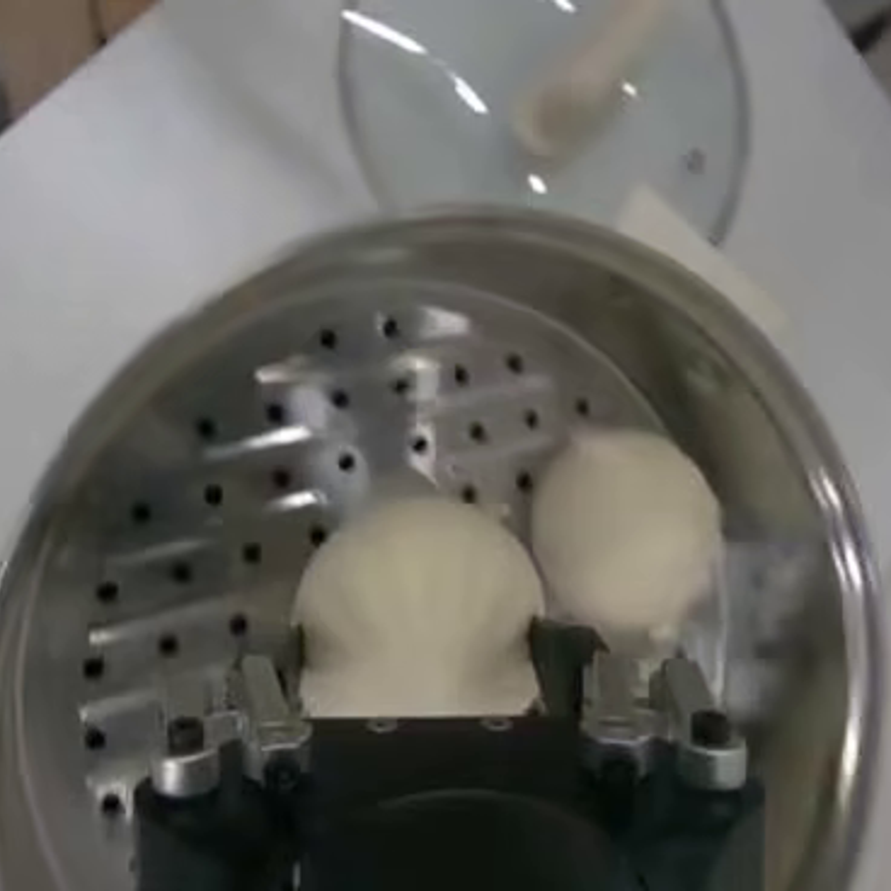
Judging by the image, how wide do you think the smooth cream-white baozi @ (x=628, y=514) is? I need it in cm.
6.6
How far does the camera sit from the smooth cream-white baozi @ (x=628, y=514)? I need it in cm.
28.2
